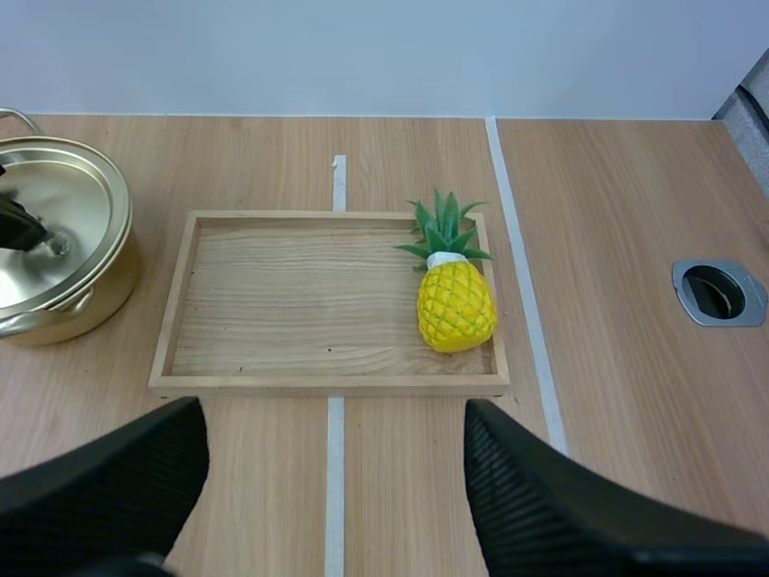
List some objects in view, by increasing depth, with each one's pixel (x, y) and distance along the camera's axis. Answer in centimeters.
1. gold metal pot: [61, 287], 31.1 cm
2. yellow toy pineapple: [455, 304], 32.4 cm
3. wooden tray: [261, 303], 38.1 cm

